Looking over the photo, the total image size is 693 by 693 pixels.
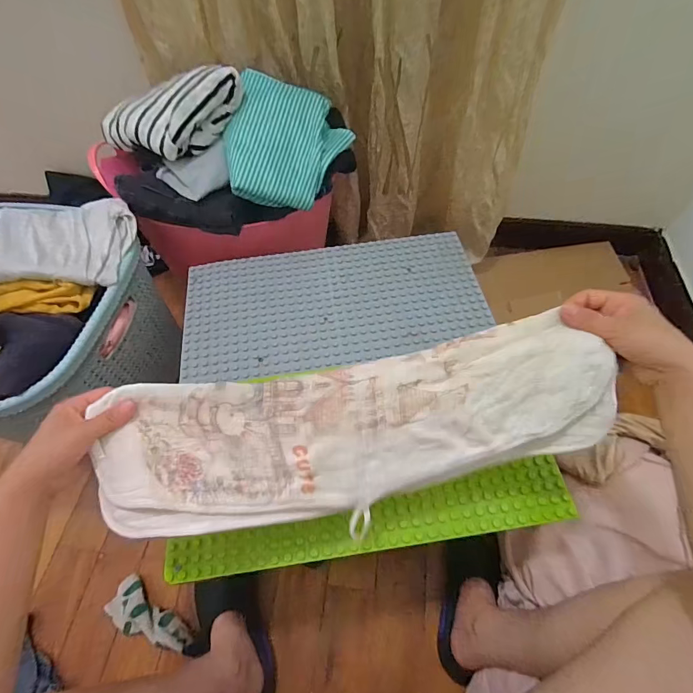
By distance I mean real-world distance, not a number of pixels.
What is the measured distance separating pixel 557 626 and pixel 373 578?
13.60 inches

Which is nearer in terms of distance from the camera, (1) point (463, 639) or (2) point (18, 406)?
(2) point (18, 406)

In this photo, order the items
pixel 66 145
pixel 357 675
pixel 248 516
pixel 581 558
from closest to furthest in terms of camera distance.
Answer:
pixel 248 516 → pixel 581 558 → pixel 357 675 → pixel 66 145

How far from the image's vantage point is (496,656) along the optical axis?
53.5 centimetres

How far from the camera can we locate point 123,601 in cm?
68.2

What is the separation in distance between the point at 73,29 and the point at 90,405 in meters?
1.200

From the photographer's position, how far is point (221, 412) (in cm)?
39.6

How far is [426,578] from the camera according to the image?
716 millimetres

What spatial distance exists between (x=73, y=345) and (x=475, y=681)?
0.781 metres

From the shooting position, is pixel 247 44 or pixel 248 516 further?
pixel 247 44

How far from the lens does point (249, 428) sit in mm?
390

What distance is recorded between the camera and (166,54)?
2.519 ft

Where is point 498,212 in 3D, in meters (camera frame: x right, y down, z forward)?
(0.350, -0.310, 0.901)

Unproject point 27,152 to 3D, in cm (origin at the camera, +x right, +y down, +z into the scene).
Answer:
(-95.0, -57.8, 112.6)

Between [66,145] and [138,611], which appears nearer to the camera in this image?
[138,611]

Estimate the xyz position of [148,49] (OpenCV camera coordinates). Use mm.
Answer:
(-398, -598, 764)

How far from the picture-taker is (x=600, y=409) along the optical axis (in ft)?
1.301

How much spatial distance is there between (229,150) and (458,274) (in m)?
0.442

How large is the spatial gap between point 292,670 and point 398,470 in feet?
1.644

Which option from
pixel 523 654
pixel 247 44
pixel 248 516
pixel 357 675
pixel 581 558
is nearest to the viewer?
pixel 248 516

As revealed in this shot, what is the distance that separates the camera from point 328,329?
63.4cm

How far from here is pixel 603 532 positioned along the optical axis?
57.4 centimetres

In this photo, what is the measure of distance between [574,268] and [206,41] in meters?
1.018
